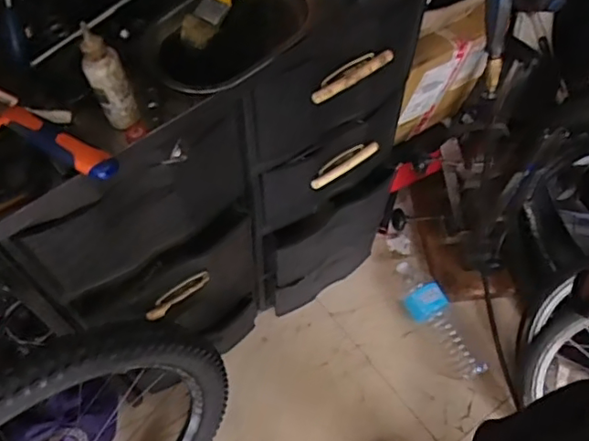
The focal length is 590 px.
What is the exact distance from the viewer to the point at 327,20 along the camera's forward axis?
751 mm

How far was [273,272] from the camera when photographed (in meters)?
1.293

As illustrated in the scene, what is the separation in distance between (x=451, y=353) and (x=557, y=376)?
0.725 feet

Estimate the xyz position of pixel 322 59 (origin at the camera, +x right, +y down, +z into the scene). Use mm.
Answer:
(37, -215, 797)

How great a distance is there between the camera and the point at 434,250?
1.466 metres

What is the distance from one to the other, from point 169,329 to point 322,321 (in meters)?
0.630

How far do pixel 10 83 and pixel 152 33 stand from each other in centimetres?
18.1

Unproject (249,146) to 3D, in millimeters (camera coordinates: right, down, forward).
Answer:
(-66, -108, 853)

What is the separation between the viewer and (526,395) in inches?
50.08

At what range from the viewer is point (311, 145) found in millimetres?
942

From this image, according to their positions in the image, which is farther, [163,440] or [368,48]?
[163,440]

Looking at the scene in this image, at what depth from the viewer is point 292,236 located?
1149 millimetres

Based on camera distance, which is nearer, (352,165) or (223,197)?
(223,197)

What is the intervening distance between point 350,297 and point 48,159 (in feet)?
3.203

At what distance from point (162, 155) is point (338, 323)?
0.866 metres

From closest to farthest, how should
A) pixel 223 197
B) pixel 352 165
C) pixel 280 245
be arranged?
pixel 223 197
pixel 352 165
pixel 280 245

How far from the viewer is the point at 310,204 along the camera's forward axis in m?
1.079

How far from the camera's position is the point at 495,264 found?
136.8 cm

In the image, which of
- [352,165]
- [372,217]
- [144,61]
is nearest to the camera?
[144,61]

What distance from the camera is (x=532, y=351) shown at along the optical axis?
4.137 ft

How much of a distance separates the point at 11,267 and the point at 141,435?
0.683 m

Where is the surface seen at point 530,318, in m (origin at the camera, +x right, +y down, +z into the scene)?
(0.528, 0.221, 1.372)

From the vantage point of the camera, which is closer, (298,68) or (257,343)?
(298,68)
